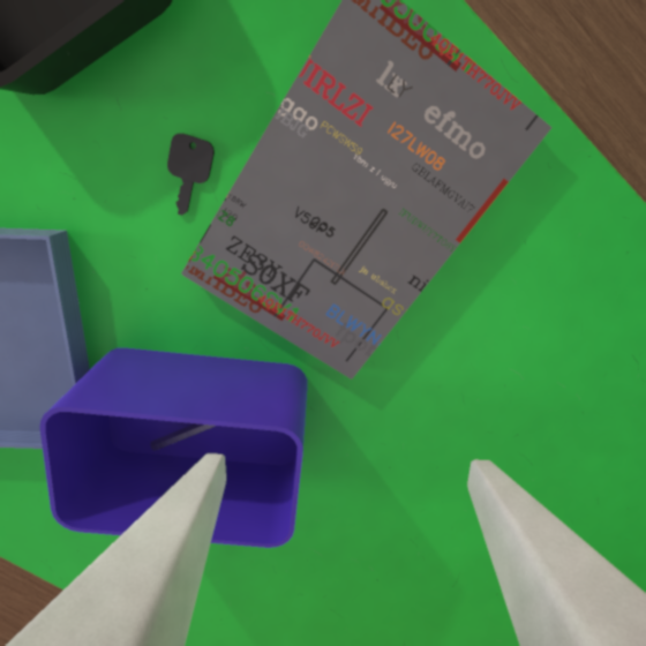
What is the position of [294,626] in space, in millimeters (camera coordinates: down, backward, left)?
(274, -416, 25)

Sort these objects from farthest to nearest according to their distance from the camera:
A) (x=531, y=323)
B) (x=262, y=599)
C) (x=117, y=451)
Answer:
1. (x=262, y=599)
2. (x=117, y=451)
3. (x=531, y=323)

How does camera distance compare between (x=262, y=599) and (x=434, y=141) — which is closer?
(x=434, y=141)

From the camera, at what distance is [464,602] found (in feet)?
1.327

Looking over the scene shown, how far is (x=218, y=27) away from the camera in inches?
9.77

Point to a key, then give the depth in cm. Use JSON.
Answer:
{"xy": [189, 165], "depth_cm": 27.0}

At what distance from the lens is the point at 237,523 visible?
0.958 feet

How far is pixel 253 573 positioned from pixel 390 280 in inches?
11.08

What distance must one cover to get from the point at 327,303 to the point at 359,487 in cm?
15.9

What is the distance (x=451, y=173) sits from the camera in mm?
260

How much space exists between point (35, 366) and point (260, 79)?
24.0 cm

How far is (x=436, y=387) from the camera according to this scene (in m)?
0.327

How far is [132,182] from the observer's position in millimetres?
277

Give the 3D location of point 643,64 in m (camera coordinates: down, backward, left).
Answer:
(-0.547, -0.975, -0.676)

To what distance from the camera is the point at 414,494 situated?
362 mm

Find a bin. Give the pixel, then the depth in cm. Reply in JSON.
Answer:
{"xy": [188, 388], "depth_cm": 27.6}

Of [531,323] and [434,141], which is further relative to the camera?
[531,323]

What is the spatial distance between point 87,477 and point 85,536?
110 millimetres

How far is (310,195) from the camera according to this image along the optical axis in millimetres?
265

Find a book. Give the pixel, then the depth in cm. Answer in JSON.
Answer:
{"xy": [363, 183], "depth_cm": 26.2}
